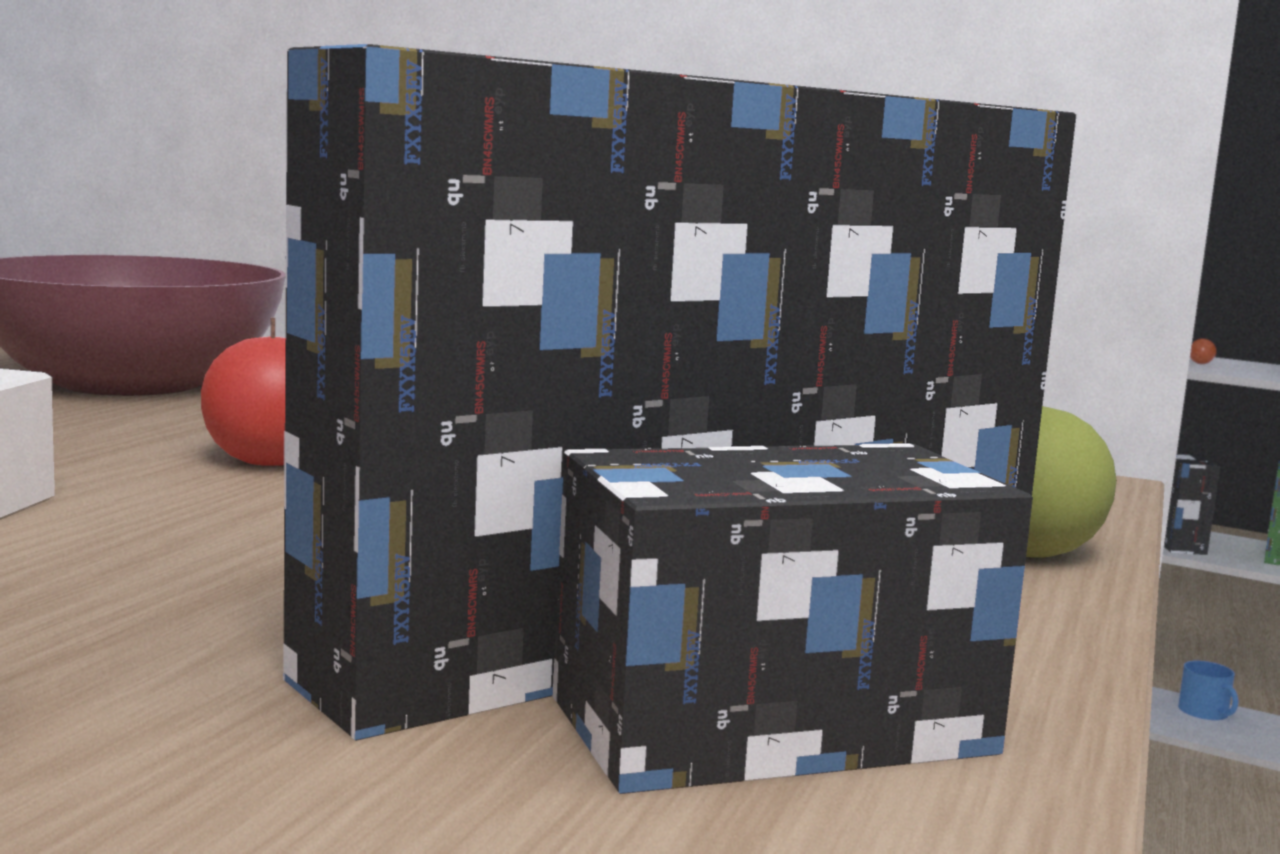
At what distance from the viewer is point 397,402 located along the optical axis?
37.8 centimetres

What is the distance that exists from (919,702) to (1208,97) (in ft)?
2.623

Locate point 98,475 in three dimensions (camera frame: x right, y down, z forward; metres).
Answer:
(-0.257, 0.023, 0.661)

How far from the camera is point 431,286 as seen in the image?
37.7 centimetres

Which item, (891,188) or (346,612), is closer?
(346,612)

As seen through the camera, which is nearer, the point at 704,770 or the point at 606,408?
the point at 704,770

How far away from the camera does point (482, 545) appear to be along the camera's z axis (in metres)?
0.403

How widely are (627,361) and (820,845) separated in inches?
6.02

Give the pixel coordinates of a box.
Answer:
(784, 610)

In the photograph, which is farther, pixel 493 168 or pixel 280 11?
pixel 280 11

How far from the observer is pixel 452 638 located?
40.3 cm

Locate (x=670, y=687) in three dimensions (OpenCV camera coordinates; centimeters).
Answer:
(0.8, 6.9, 36.6)

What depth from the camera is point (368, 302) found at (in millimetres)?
367

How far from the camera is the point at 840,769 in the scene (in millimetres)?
389

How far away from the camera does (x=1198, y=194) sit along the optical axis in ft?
3.448

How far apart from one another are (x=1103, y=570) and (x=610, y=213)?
0.310 meters

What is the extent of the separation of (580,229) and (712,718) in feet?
0.470

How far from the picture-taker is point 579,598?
0.400 m
